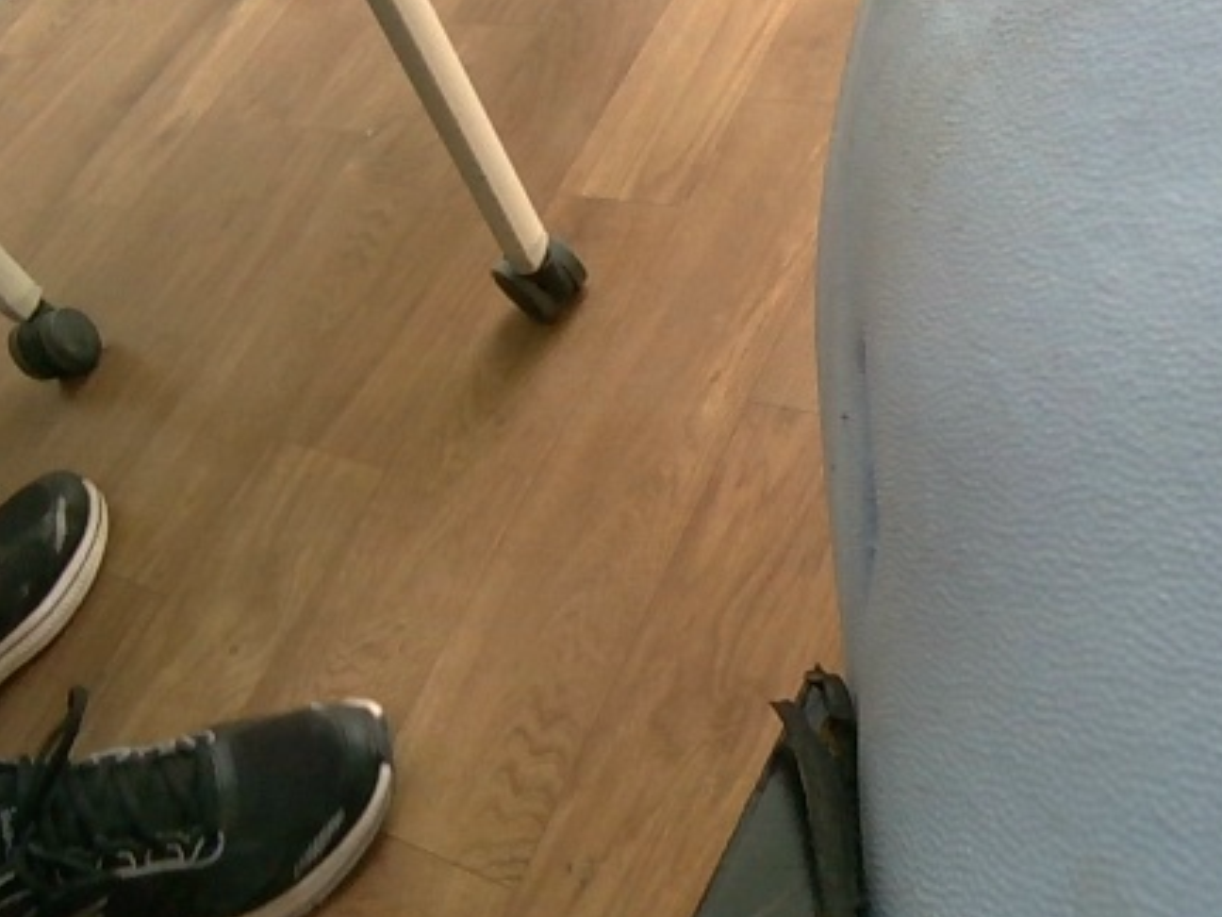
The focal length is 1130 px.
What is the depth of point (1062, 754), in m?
0.065
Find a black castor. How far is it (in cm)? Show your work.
Location: (553, 287)
Endpoints: (516, 304), (570, 250)
Size in pixels = √((570 - 516)² + (304 - 250)²) = 76 px
Actual size ≈ 4.8 cm
Distance from the camera = focal length · actual size / size in pixels = 1130 · 4.8 / 76 = 71.4 cm
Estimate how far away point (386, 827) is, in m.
0.579
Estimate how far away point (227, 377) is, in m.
0.794
